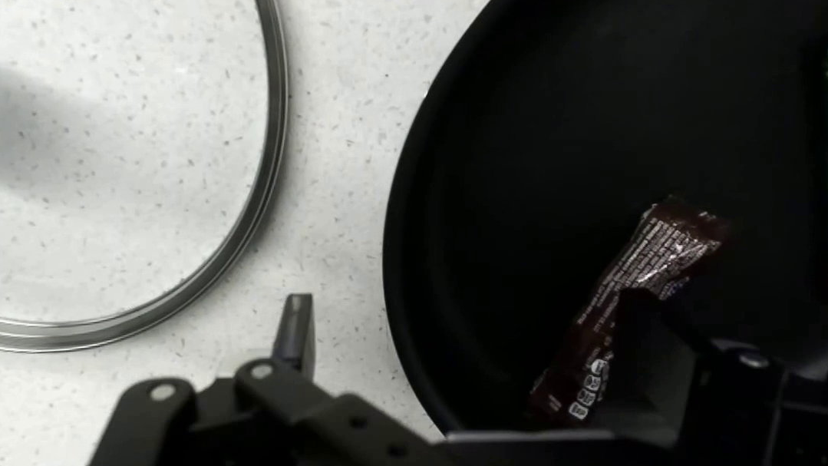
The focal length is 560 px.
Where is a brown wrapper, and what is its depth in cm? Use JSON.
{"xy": [680, 232], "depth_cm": 23.0}
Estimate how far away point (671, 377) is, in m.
0.129
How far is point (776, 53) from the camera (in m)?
0.228
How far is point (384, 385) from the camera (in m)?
0.309
